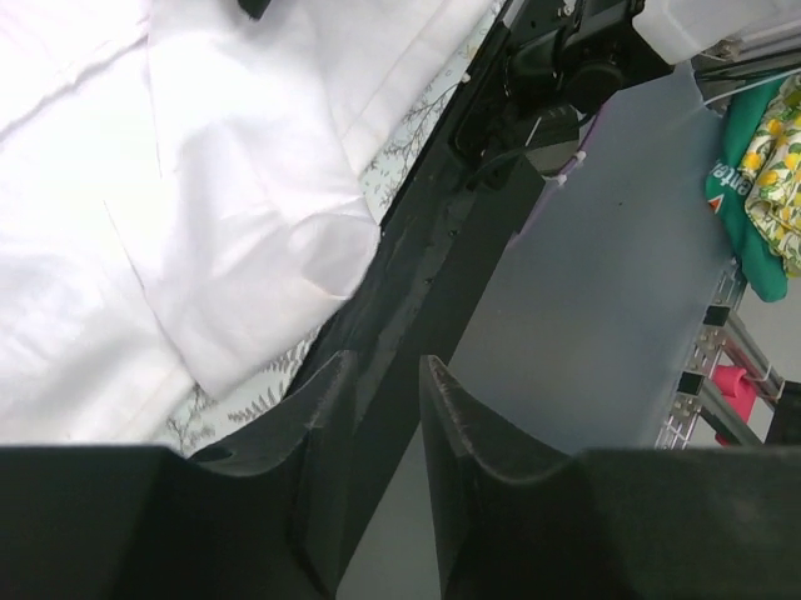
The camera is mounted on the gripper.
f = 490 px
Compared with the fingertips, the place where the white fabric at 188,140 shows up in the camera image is higher.
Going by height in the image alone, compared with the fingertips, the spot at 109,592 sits lower.
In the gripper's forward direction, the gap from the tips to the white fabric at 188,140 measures 19.2 centimetres.
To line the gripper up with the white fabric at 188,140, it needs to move 12.7 centimetres to the left.
